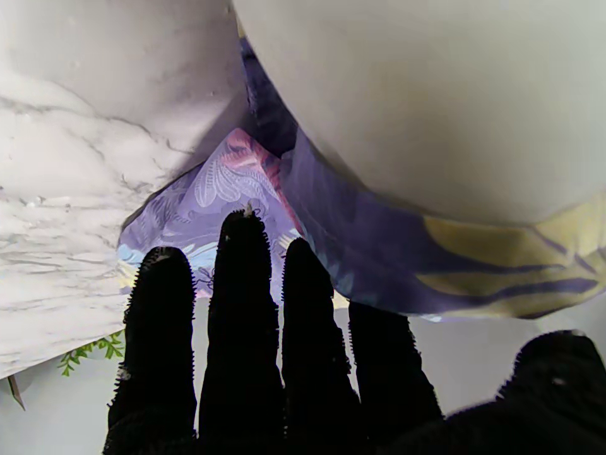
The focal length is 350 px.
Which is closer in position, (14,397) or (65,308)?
(65,308)

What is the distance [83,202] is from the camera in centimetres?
19.5

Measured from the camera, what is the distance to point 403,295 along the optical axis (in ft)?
0.303

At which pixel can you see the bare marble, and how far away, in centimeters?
(18, 158), 15.1 centimeters

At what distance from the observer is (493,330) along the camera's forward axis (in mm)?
615

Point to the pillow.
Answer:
(459, 95)

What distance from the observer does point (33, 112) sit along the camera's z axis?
134mm

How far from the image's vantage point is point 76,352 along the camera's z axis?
1.768 feet

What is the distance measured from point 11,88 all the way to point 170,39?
56 mm

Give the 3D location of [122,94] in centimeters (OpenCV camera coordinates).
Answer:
(-7.1, -5.2, 14.0)

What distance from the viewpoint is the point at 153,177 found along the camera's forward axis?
195 mm

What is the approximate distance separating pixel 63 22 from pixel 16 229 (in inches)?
5.33

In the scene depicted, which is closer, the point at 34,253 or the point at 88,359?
the point at 34,253

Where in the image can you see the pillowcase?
(365, 240)

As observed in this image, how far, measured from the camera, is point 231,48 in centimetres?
13.7

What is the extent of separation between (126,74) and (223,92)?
39 millimetres

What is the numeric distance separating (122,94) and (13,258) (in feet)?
0.498

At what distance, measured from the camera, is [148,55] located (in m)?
0.128

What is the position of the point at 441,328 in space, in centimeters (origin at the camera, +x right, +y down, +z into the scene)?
(25.1, 18.3, 61.0)
